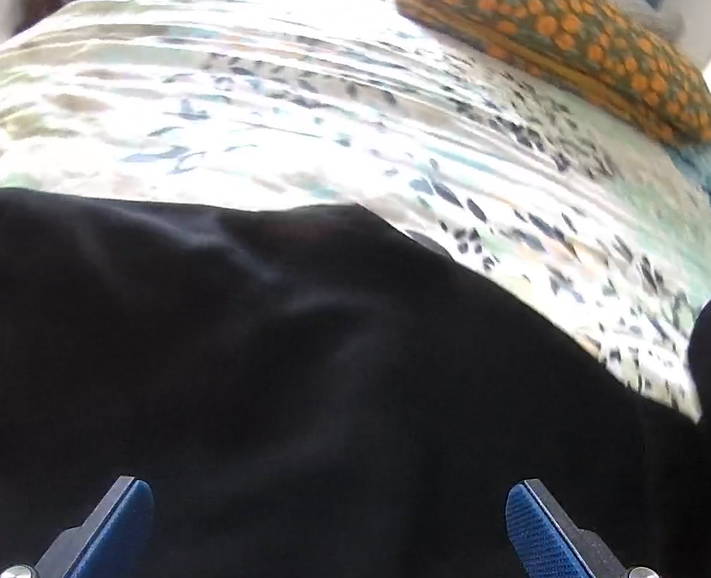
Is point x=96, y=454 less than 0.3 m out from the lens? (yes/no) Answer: Yes
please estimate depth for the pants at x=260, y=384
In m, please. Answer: The depth is 0.173 m.
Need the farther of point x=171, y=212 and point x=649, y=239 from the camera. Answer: Point x=649, y=239 is deeper.
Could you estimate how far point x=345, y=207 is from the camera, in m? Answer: It's 0.261 m away.
